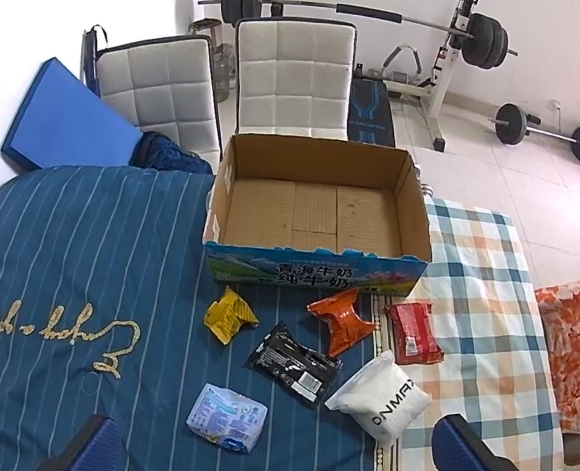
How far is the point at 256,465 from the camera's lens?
41.7cm

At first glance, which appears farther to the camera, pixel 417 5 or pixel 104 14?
pixel 417 5

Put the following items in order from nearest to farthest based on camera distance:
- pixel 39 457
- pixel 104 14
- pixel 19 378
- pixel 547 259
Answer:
1. pixel 39 457
2. pixel 19 378
3. pixel 104 14
4. pixel 547 259

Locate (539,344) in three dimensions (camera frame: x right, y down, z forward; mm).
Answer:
(442, 168, 538)

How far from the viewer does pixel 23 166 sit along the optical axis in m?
0.72

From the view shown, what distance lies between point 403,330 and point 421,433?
0.508 feet

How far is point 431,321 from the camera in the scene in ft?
1.84

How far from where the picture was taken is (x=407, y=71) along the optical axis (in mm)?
2102

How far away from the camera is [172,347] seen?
1.672 feet

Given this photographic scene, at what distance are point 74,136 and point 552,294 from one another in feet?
3.98

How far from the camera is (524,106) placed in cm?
220.4

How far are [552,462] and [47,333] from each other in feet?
2.78

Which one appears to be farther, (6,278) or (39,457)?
(6,278)

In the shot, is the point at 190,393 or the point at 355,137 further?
the point at 355,137

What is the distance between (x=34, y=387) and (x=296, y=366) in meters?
0.41

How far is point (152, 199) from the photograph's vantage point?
673mm

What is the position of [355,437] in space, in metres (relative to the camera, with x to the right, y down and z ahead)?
(0.092, 0.267, 0.448)

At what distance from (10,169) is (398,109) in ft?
6.88

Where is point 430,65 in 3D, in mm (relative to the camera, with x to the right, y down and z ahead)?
(852, -1078, 2049)

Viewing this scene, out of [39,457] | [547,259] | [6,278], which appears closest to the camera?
[39,457]

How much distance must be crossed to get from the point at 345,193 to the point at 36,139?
69.9cm

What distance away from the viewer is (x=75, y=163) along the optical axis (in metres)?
0.84

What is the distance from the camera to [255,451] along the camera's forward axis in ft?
1.41
